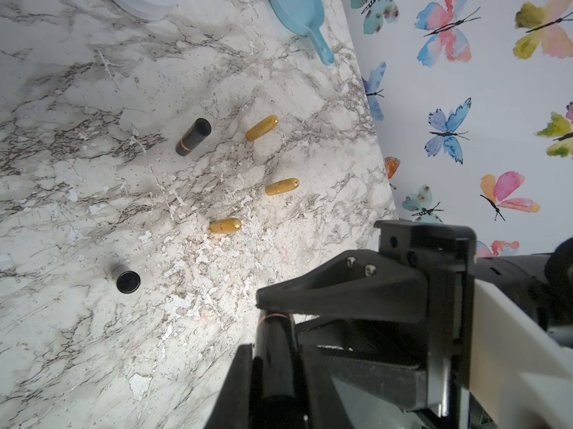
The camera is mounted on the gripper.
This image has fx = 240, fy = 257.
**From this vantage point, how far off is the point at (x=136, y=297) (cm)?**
The estimated depth of the point at (x=136, y=297) from the camera is 28.2 cm.

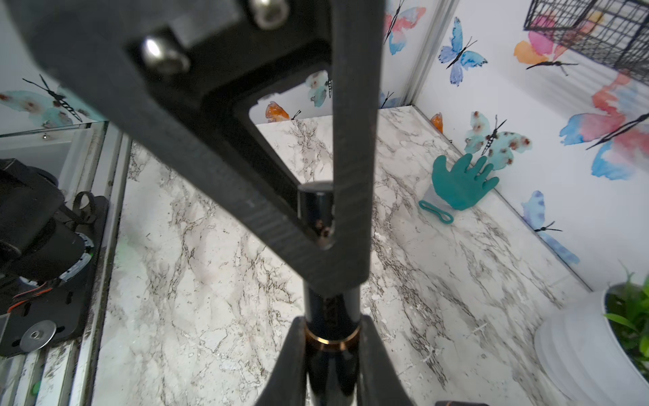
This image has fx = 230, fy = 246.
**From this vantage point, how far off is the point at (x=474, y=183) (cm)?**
The estimated depth of the point at (x=474, y=183) from the camera is 48.9 cm.

